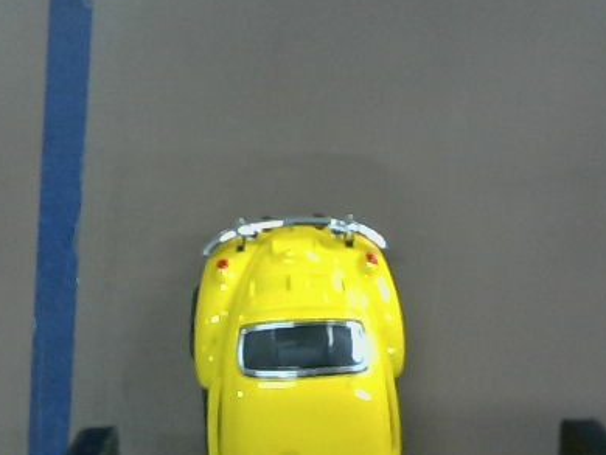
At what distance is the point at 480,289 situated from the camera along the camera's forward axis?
18.2 centimetres

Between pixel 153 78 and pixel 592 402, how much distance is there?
13.6cm

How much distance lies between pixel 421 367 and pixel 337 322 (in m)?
0.046

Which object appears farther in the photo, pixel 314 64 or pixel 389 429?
pixel 314 64

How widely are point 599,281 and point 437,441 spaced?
5.7 centimetres

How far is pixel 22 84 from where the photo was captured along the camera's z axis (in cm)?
16.9

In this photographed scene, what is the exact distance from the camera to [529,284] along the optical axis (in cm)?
18.3

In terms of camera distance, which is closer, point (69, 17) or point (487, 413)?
point (69, 17)

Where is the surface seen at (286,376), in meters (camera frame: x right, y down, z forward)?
(-0.003, 0.029, 0.145)

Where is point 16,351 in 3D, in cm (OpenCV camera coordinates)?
(-7.1, 3.1, 18.0)

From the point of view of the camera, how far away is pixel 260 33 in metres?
0.169

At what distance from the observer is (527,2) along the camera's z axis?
0.171 m

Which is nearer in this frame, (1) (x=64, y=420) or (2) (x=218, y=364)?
(2) (x=218, y=364)

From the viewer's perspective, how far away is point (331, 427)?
145 millimetres

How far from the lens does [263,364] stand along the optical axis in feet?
0.477

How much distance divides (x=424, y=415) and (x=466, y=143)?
0.069 meters

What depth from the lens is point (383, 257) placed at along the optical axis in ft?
0.543

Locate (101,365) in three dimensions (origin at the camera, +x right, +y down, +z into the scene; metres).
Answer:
(-0.050, 0.034, 0.181)

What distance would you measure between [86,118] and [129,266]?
3.7 centimetres

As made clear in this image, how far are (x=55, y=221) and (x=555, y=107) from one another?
0.125 meters

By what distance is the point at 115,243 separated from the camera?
0.579 ft
